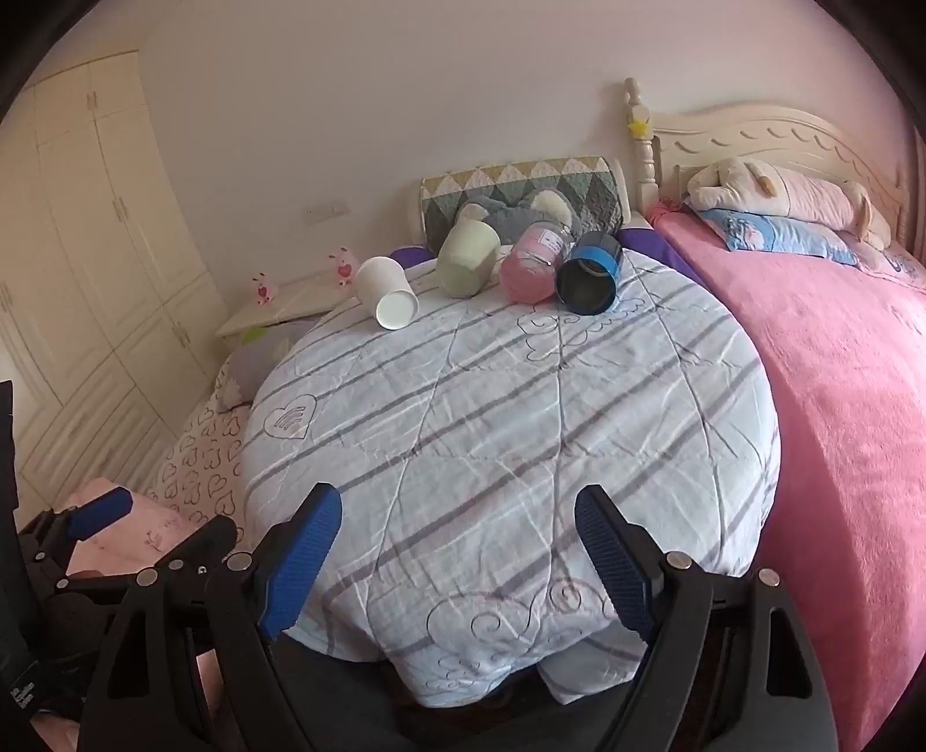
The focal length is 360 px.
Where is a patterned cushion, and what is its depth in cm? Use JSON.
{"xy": [583, 179], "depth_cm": 93.8}
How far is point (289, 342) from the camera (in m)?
1.157
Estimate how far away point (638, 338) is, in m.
0.300
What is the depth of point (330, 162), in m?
1.192
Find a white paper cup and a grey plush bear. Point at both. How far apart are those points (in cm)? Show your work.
White paper cup: pixel (384, 291), depth: about 39.2 cm
Grey plush bear: pixel (548, 205), depth: about 92.3 cm
Offset across the image: about 57.0 cm
Depth offset = 92.3 - 39.2 = 53.1 cm
Distance = sqrt(offset across the image^2 + depth offset^2) = sqrt(57.0^2 + 53.1^2) = 77.9 cm
